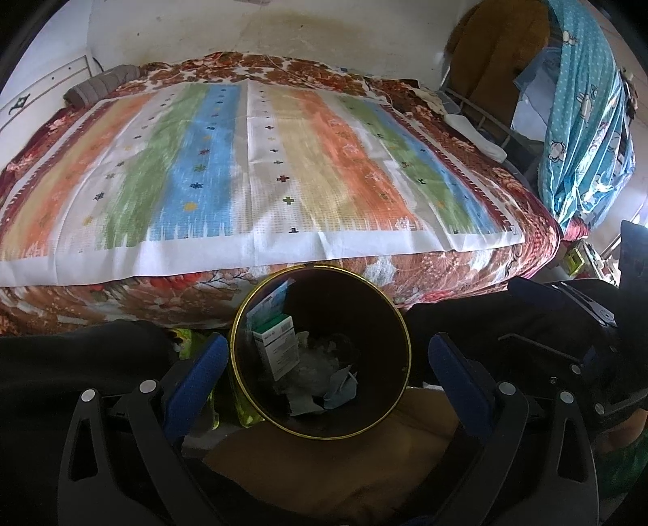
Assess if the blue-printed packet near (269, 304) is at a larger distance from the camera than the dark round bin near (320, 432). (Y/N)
Y
